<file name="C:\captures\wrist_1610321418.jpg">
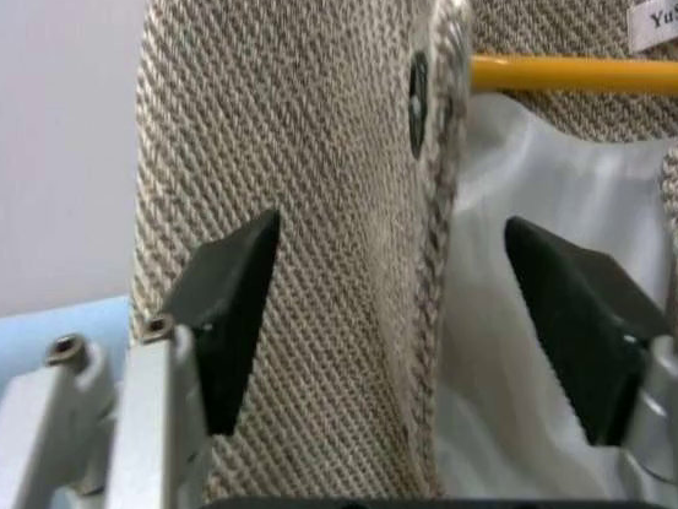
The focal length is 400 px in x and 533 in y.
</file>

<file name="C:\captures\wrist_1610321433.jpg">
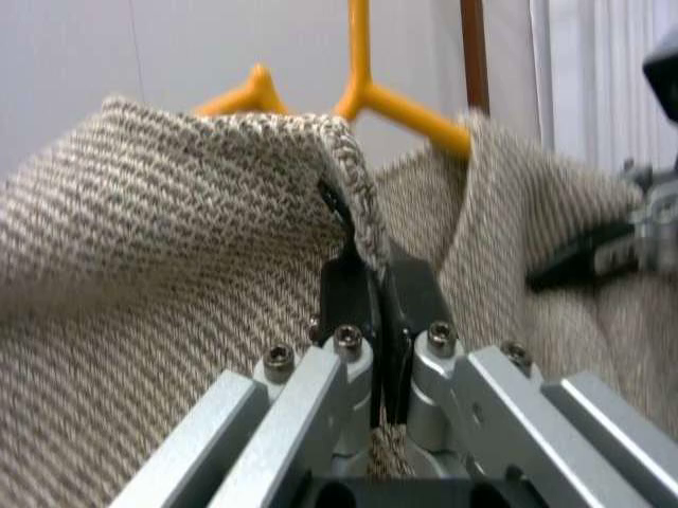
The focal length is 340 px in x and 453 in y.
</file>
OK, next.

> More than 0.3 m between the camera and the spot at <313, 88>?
yes
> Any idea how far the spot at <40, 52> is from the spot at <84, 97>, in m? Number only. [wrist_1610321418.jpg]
0.067
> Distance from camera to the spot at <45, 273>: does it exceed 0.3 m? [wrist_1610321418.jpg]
yes
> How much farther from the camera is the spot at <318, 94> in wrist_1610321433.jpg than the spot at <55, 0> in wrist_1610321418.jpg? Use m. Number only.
0.230
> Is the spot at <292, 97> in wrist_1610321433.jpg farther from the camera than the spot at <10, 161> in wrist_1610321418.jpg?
yes
